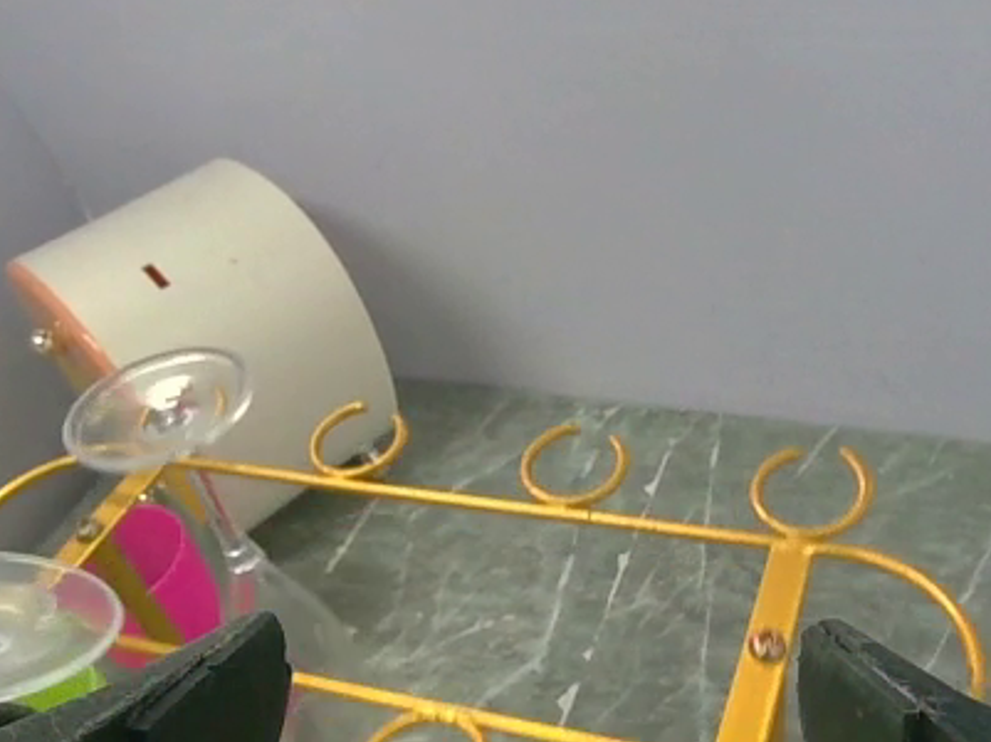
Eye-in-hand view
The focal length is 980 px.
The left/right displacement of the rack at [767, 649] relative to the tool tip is 52 mm to the right.
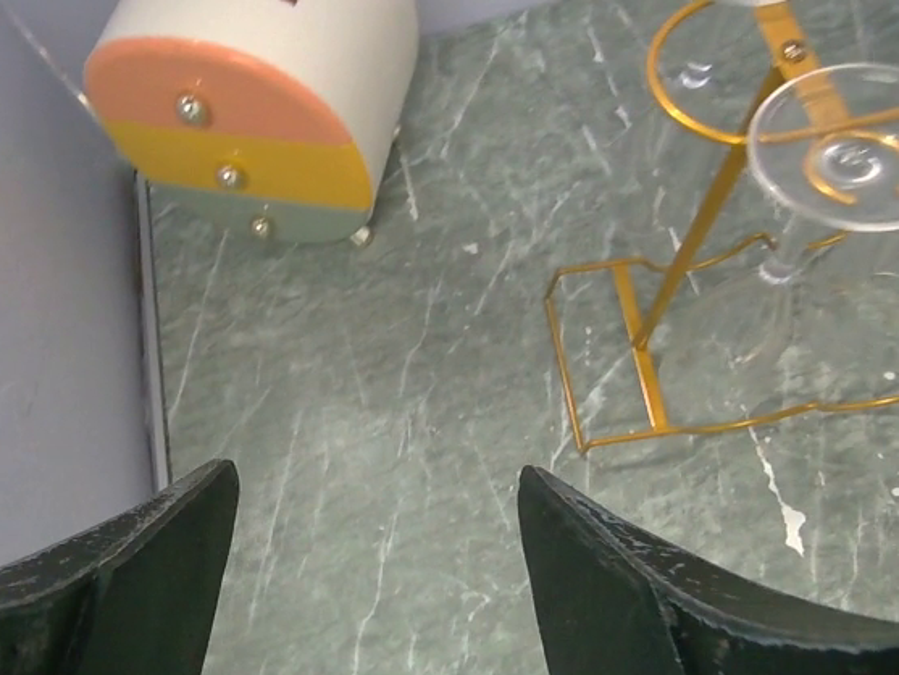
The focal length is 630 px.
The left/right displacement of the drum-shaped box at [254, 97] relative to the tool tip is 92 mm to the left.
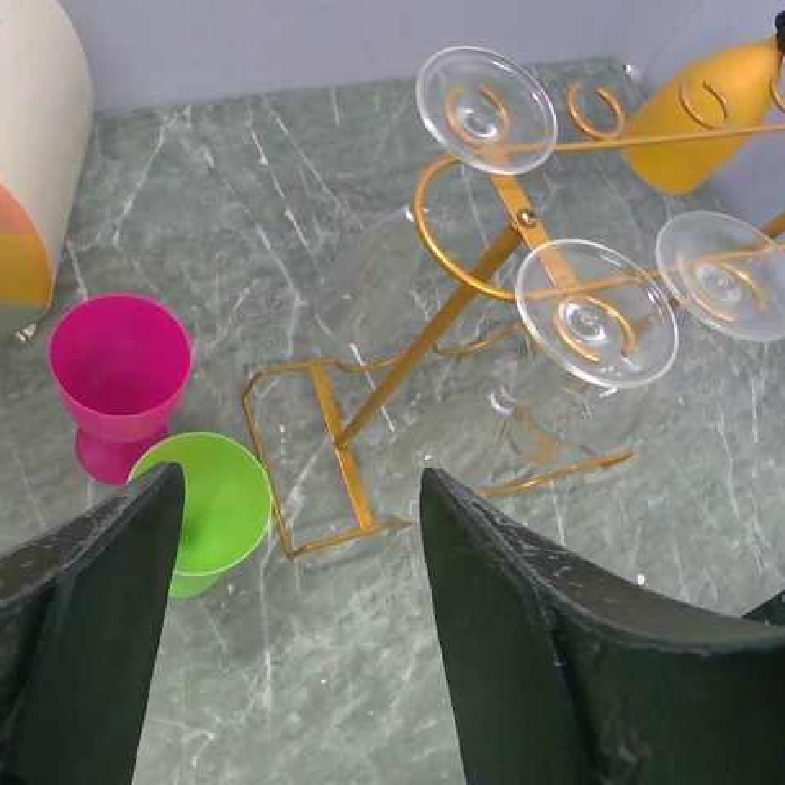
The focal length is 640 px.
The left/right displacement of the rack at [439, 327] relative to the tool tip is 71 mm to the right.
